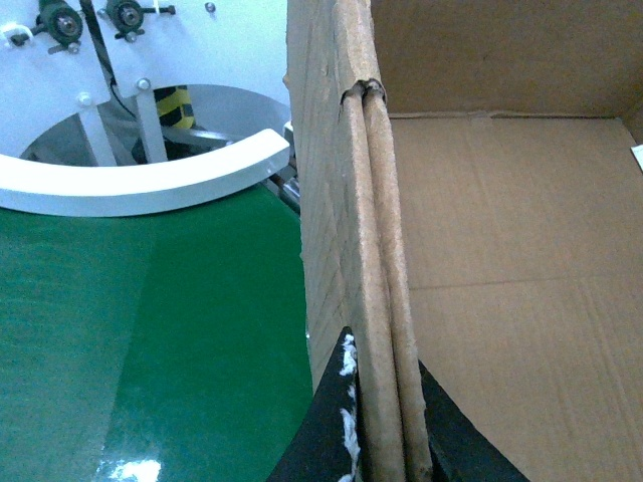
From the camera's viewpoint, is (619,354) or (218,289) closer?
(619,354)

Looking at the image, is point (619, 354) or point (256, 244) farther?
point (256, 244)

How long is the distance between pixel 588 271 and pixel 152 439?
357 mm

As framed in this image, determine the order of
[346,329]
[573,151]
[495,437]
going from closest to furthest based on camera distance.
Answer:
1. [346,329]
2. [495,437]
3. [573,151]

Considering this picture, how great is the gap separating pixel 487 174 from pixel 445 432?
301 mm

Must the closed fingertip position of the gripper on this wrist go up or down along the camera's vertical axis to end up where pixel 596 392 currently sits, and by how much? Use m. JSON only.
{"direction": "down", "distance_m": 0.069}

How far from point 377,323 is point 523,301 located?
0.806ft

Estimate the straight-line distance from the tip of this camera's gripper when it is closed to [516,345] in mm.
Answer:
206

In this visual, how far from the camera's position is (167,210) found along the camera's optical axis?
1.490 ft

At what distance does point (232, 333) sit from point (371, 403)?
32.3 centimetres

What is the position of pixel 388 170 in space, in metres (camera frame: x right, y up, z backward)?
(0.011, 0.016, -0.080)

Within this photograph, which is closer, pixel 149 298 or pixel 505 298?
pixel 505 298

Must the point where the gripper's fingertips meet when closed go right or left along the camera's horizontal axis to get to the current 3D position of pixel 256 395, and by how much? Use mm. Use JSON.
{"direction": "left", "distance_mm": 72}

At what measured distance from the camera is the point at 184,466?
0.311 m

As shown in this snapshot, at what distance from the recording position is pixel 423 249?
293 millimetres

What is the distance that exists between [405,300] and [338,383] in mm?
19

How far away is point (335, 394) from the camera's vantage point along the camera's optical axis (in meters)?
0.068

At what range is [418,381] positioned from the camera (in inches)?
2.78

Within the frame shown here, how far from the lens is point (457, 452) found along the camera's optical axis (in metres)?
0.062

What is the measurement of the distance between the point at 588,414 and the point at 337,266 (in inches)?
9.40

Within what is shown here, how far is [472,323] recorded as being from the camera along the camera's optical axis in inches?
10.69

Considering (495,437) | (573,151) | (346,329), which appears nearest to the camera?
(346,329)

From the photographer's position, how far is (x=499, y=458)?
0.062 m

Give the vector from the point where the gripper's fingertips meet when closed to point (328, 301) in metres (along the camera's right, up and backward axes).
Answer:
(-0.010, 0.007, -0.025)

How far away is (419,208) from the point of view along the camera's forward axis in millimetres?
309

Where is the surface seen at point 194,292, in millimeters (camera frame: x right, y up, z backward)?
(-133, -41, -395)

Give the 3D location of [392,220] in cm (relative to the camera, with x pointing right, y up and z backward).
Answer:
(1.2, 0.6, -7.7)
